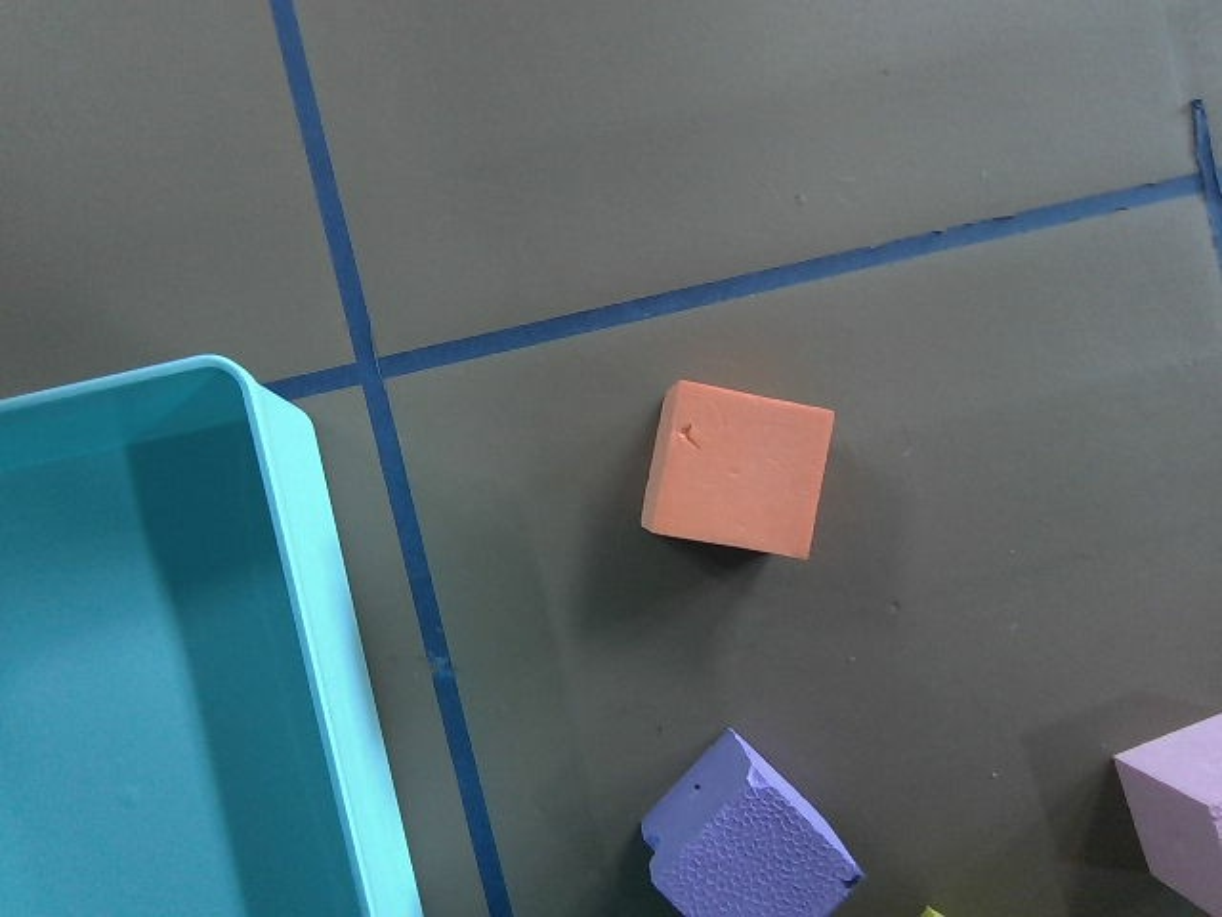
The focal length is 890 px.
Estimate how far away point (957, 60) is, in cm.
41.0
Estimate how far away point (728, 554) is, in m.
0.403
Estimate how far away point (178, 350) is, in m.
0.388
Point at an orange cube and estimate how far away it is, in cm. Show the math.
Position in the image: (739, 459)
Opposite edges: (723, 543), (751, 393)
Size in the image = √((751 − 723)² + (543 − 393)²) = 153 px
True size ≈ 5.9 cm
Depth = focal length × true size ÷ size in the image = 890 × 5.9 ÷ 153 = 34.3 cm
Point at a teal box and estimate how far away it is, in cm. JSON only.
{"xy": [193, 753], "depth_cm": 38.5}
